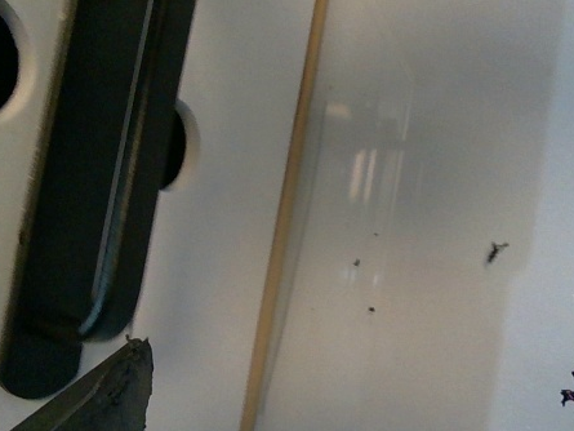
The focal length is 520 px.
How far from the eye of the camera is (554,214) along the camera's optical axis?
0.259 metres

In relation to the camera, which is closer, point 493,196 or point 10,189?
point 10,189

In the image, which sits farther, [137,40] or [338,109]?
[338,109]

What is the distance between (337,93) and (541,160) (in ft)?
0.420

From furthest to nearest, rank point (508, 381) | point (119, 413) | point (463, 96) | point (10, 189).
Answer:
point (463, 96) → point (508, 381) → point (10, 189) → point (119, 413)

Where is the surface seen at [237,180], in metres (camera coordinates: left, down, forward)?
(0.025, -0.018, 0.266)

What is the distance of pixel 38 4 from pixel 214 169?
0.335 feet

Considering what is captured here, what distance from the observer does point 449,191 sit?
0.935ft

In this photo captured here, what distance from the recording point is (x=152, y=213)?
0.163 m

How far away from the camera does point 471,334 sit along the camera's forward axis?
264 millimetres

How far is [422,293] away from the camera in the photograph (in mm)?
280

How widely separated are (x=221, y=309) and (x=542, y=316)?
0.163 metres

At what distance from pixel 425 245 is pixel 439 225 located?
0.014 meters

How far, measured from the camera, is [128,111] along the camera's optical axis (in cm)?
16.7

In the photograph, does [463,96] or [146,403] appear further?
[463,96]

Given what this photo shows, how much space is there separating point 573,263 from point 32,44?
0.817 feet

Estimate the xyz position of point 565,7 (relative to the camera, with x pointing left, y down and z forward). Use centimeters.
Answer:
(-15.2, -11.4, 28.0)

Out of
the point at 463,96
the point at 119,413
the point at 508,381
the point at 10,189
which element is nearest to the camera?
the point at 119,413

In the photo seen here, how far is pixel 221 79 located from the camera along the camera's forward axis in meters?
0.244

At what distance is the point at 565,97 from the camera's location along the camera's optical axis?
27.0cm

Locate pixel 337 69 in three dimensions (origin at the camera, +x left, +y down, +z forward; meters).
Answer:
(-0.032, -0.092, 0.332)

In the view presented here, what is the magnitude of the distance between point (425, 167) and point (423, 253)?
0.050 metres

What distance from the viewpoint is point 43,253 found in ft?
0.533
